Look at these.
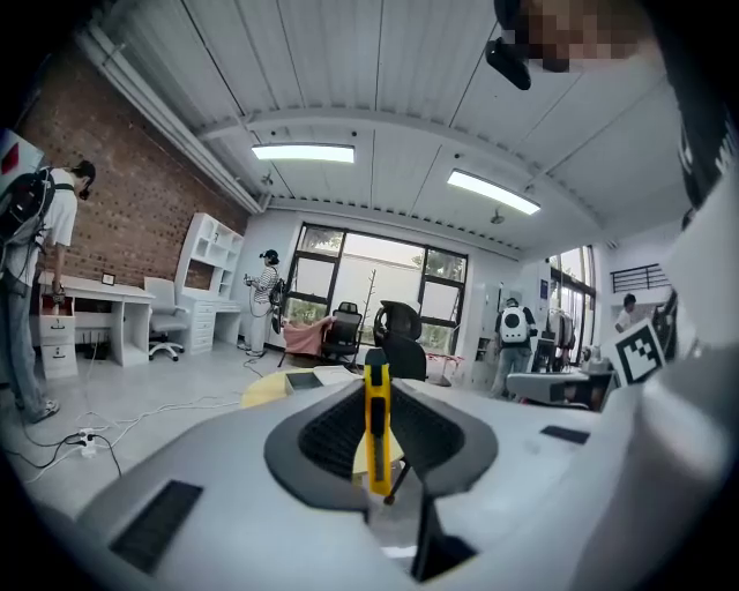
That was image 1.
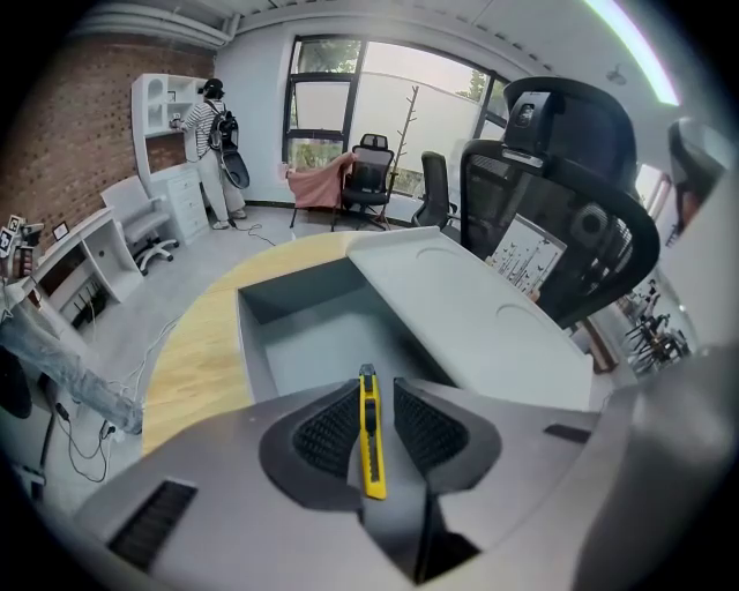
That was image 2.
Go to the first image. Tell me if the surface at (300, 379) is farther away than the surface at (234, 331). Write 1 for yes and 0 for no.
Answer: 0
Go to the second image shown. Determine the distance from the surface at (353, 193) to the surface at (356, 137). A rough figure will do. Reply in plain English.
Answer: It's about 1.1 m.
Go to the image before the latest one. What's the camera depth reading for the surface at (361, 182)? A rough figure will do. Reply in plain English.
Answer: About 2.5 m from the camera.
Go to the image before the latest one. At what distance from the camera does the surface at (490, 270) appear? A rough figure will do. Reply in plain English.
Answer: Approximately 3.4 m.
